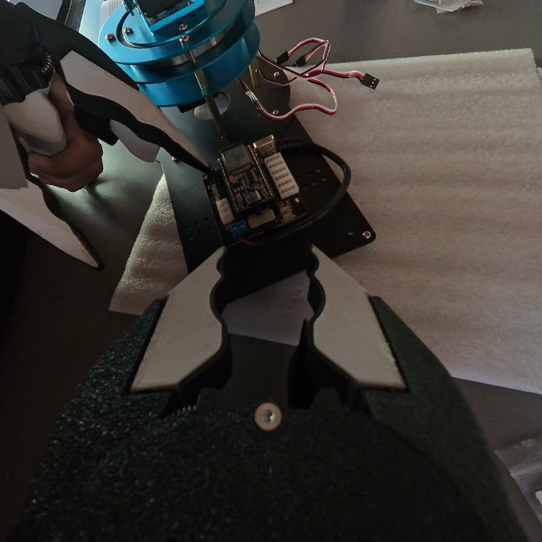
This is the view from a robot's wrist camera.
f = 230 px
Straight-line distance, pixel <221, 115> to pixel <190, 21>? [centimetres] 7.0
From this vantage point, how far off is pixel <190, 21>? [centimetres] 15.5
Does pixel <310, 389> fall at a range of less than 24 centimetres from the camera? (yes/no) yes
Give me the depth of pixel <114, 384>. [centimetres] 6.2
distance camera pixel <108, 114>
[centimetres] 15.6
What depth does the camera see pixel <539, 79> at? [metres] 0.186
